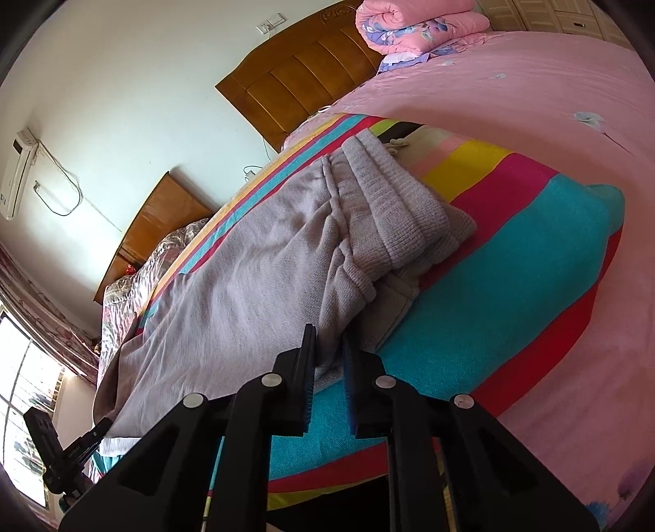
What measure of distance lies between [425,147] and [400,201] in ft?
0.388

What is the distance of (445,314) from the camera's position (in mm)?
116

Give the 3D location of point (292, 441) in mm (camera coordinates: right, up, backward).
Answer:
(-21, -98, -120)

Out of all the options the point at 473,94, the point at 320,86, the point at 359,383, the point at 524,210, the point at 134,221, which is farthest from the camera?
the point at 134,221

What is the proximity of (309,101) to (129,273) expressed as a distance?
179.4 centimetres

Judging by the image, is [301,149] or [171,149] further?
[171,149]

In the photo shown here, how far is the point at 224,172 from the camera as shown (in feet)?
4.926

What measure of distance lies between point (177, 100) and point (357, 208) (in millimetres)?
1718

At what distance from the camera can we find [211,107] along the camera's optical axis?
122.8 cm

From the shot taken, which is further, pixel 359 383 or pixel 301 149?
pixel 301 149

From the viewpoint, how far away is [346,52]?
112.8 centimetres

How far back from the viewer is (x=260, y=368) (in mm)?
143

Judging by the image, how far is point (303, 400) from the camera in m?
0.072

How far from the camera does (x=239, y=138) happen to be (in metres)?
1.410

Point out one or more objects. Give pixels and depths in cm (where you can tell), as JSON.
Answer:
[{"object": "pink sheet", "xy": [531, 102]}, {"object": "ribbed waistband", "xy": [393, 204], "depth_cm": 13.9}, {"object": "blanket", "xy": [512, 287], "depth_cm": 9.9}]

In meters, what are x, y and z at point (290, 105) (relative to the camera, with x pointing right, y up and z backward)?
(-0.224, 0.970, -1.247)

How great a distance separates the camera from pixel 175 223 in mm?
1511

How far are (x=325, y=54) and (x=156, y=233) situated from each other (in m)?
1.642
